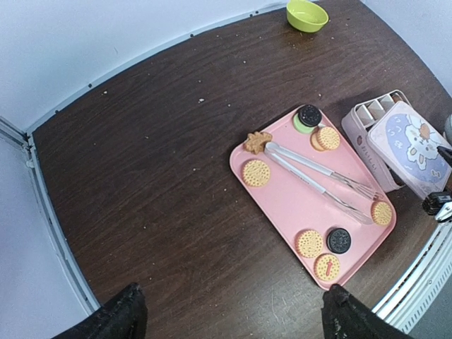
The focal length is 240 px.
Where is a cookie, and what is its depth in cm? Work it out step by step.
Pixel: (256, 172)
Opposite edges: (242, 173), (270, 173)
Apparent size = 270 - 242 = 28 px
Actual size ~ 4.8 cm
Distance from the camera = focal length * actual size / apparent size = 240 * 4.8 / 28 = 41.1 cm
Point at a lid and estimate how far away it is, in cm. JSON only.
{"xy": [412, 150], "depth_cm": 35.0}
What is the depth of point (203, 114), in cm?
43.8
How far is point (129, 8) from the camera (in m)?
0.360
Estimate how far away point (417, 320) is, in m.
0.344
